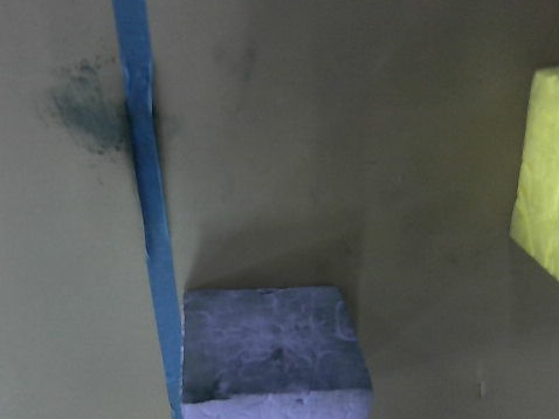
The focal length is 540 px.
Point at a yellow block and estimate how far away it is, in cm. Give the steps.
Pixel: (551, 208)
Edge pixels: (550, 69), (550, 272)
Span in pixels = 272 − 69 = 203 px
True span ≈ 6.5 cm
Depth = focal length × true span / span in pixels = 540 × 6.5 / 203 = 17.3 cm
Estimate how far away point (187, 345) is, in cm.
19.0
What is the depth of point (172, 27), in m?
0.17
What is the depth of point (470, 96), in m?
0.18
